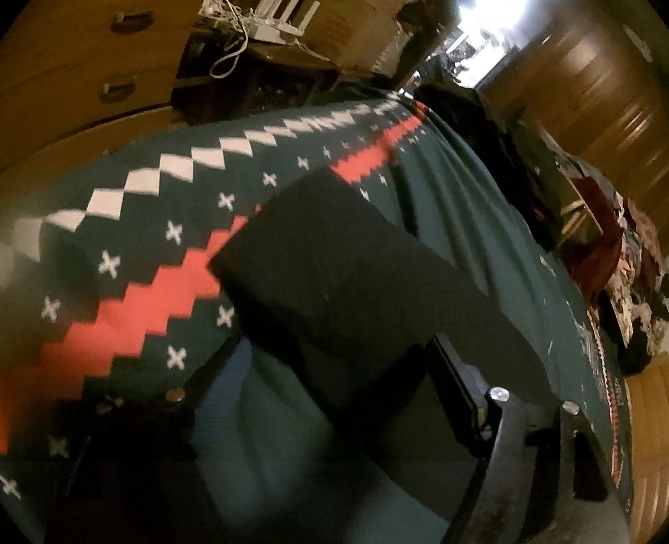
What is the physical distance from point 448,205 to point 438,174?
0.043 metres

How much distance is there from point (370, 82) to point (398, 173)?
4.284 ft

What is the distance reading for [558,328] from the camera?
1.218 feet

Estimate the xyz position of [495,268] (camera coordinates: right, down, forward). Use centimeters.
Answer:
(14.8, -0.3, 22.1)

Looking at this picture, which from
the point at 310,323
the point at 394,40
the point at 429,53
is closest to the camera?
the point at 310,323

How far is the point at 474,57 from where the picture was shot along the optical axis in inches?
55.20

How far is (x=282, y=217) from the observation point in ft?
0.419

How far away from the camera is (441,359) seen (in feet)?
0.305

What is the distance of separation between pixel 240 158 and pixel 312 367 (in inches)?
4.34

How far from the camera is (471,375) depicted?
0.258 ft

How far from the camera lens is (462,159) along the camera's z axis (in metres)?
0.352

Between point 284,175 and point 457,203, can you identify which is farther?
point 457,203

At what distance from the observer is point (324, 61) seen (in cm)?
82.7

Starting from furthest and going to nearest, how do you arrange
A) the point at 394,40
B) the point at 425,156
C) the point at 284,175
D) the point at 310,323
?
the point at 394,40
the point at 425,156
the point at 284,175
the point at 310,323

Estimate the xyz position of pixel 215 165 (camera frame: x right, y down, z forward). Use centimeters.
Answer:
(-6.0, -5.4, 12.1)

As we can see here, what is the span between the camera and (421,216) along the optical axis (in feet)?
0.634

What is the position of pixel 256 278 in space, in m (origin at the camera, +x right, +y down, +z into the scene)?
(-0.031, 0.003, 0.108)

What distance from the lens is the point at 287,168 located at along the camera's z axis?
0.484ft

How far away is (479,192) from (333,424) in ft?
1.012

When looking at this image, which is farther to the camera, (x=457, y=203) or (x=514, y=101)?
(x=514, y=101)

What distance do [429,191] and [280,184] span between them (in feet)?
0.464

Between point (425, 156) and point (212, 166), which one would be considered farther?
point (425, 156)

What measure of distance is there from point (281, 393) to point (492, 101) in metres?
1.804
